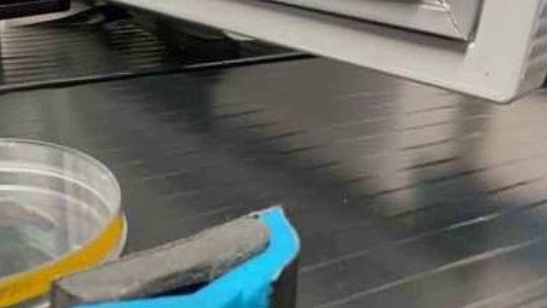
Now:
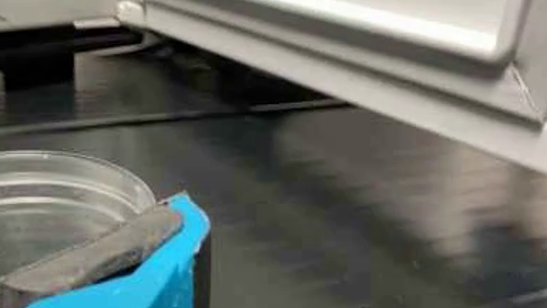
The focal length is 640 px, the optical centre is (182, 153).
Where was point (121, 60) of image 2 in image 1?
[49, 27]
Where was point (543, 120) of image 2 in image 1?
[467, 39]
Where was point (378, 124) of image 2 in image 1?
[313, 73]
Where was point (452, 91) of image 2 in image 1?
[374, 19]
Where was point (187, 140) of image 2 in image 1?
[111, 97]
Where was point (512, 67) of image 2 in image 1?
out of view
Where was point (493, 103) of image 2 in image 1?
[415, 26]
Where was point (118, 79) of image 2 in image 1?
[46, 44]
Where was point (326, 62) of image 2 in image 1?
[249, 3]
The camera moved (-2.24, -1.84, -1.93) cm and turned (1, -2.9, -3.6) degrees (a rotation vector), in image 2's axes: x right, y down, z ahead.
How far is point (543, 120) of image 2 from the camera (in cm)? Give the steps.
Match in image 1: (467, 39)
Lens distortion: small
Corrected for the turn = (467, 39) rotated by (-1, 2.9, 3.6) degrees = (512, 67)
Disparity in y = 67 - 120 = -53 px
Pixels from centre = 67 - 153 = -86 px
Depth = (focal length × move down - pixels from centre × move ahead) / disparity = (640 × (-1.84) - (-86) × (-1.93)) / (-53) = (-1177.6 - 165.98) / (-53) = -1343.58 / (-53) = 25.4 cm
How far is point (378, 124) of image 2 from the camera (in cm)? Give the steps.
Match in image 1: (313, 73)
Lens distortion: small
Corrected for the turn = (313, 73) rotated by (-1, 2.9, 3.6) degrees = (351, 93)
Disparity in y = 93 - 124 = -31 px
Pixels from centre = 93 - 153 = -60 px
Depth = (focal length × move down - pixels from centre × move ahead) / disparity = (640 × (-1.84) - (-60) × (-1.93)) / (-31) = (-1177.6 - 115.8) / (-31) = -1293.4 / (-31) = 41.7 cm
